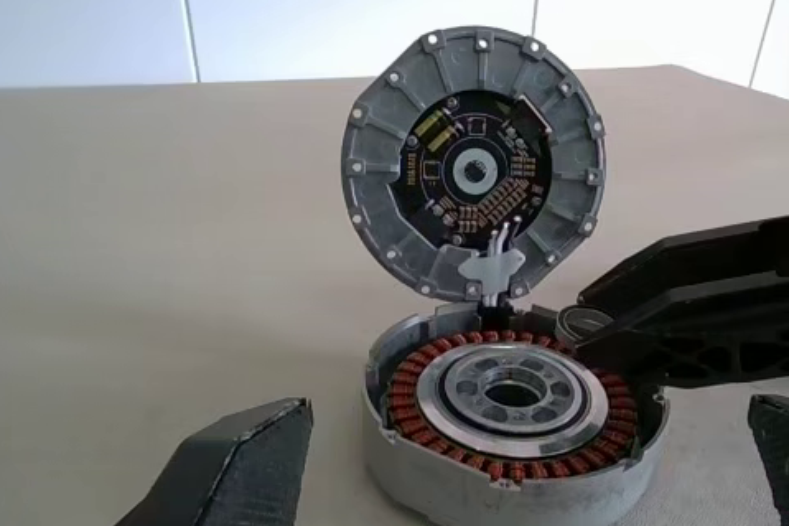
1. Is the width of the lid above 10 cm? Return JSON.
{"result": false}
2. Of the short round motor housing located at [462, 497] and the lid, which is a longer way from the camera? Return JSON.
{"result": "lid"}
